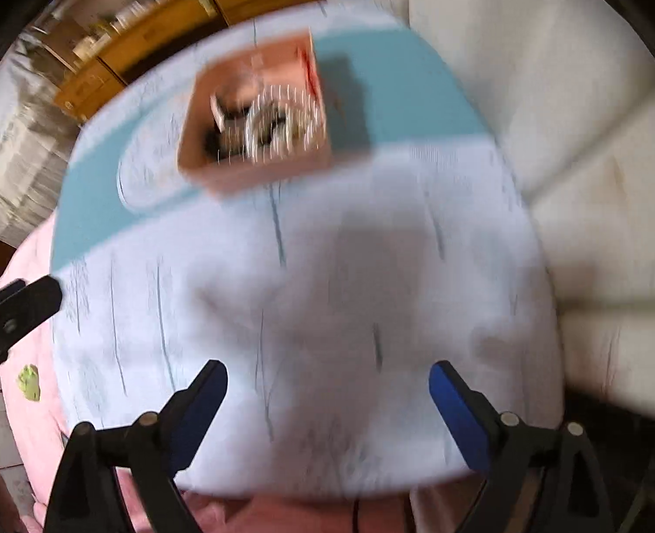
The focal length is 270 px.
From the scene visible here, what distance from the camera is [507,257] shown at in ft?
0.577

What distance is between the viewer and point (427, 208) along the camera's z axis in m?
0.193

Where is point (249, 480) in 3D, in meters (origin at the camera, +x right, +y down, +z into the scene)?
(-0.069, 0.184, 0.170)

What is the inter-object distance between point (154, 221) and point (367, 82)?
0.264m

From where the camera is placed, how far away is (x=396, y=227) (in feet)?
0.636

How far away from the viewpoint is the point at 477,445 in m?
0.061

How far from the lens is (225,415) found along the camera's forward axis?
0.185m

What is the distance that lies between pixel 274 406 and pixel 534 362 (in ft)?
0.692

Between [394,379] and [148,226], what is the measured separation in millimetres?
274

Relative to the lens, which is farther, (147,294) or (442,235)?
(147,294)

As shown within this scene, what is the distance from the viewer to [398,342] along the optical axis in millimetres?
177

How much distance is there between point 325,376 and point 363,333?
0.041 metres

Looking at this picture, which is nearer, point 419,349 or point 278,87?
point 419,349

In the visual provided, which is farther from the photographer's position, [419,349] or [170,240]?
[170,240]

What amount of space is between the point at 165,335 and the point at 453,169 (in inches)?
11.48

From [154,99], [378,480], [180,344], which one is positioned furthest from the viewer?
[154,99]

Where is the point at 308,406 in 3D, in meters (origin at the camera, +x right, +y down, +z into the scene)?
(-0.014, 0.103, 0.177)

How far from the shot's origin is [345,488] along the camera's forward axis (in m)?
0.158

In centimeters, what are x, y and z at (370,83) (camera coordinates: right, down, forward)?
(4.4, -19.2, 22.8)

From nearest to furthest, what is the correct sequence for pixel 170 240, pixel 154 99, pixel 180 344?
pixel 180 344 < pixel 170 240 < pixel 154 99

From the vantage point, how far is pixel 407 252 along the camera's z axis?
7.44 inches

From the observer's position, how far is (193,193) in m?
0.231

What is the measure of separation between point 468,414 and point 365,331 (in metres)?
0.113
